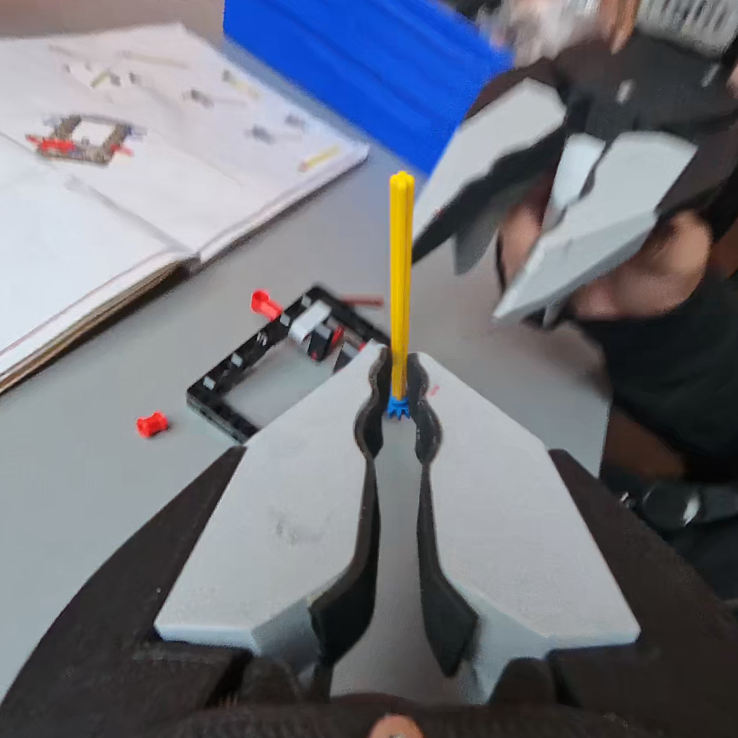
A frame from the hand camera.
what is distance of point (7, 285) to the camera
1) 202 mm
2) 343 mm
1) 202 mm
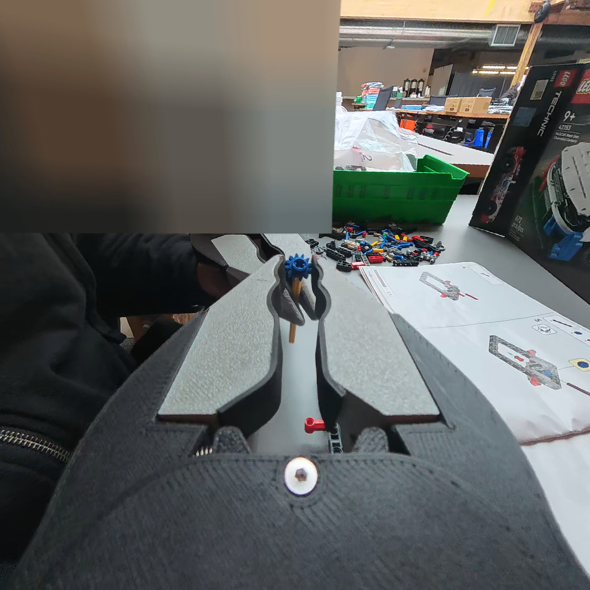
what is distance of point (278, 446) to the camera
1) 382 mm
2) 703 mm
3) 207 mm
3) 207 mm
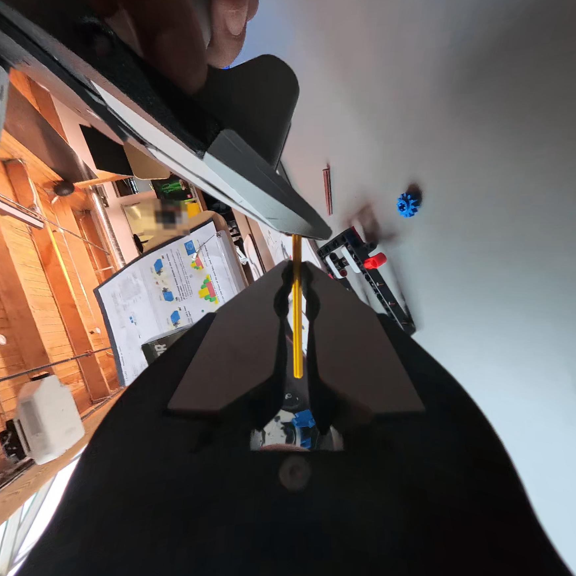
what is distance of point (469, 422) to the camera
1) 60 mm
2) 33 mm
1) 60 mm
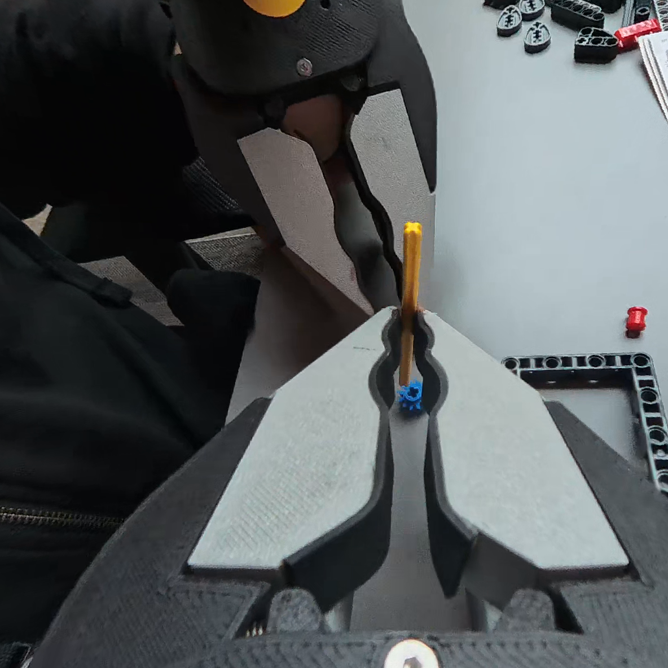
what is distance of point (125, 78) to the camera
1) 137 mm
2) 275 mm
2) 275 mm
